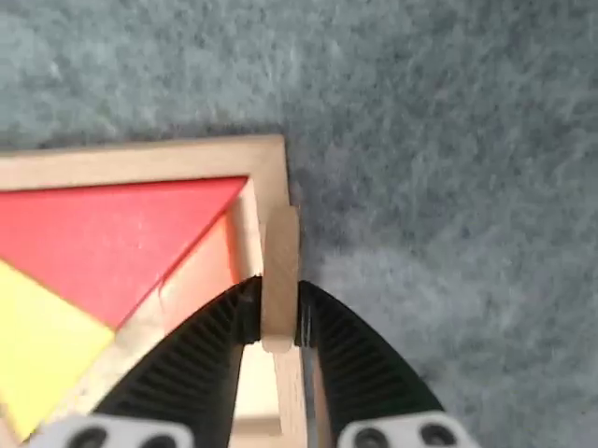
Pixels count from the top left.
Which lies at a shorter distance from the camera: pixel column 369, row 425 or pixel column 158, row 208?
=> Between pixel column 369, row 425 and pixel column 158, row 208, the one that comes first in depth is pixel column 369, row 425.
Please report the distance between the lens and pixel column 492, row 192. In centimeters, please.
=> The range from the camera to pixel column 492, row 192 is 13.0 cm.
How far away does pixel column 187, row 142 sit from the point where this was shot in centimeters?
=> The depth of pixel column 187, row 142 is 12.0 cm.
